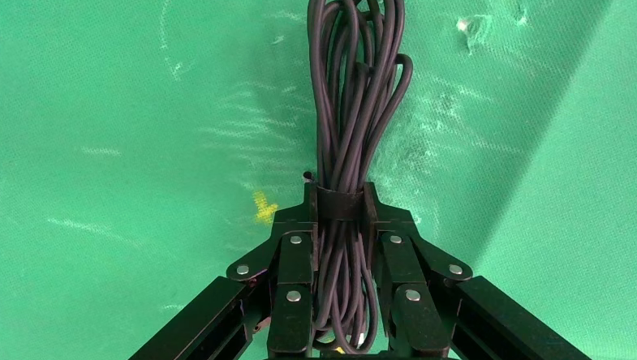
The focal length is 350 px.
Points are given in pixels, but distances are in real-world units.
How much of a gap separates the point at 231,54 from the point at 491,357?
0.477ft

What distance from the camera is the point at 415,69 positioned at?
0.157 metres

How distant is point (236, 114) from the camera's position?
161mm

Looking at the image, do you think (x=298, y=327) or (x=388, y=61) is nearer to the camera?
(x=298, y=327)

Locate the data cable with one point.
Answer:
(352,112)

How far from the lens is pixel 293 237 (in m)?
0.120

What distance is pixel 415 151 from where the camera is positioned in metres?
0.167

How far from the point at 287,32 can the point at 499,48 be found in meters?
0.093

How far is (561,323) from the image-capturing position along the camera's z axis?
191mm

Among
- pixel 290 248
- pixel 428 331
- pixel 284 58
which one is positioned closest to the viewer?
pixel 428 331

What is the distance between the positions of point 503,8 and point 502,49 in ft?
0.054

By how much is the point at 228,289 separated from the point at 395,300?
46 mm

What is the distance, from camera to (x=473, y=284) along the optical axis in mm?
100

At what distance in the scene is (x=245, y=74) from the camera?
0.513 ft

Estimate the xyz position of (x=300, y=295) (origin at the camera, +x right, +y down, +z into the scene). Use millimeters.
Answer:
(-5, 31, 92)

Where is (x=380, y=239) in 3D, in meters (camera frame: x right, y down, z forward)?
(0.021, 0.020, 0.119)

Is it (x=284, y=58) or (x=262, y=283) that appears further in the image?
(x=284, y=58)

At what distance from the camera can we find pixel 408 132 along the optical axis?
16.5cm
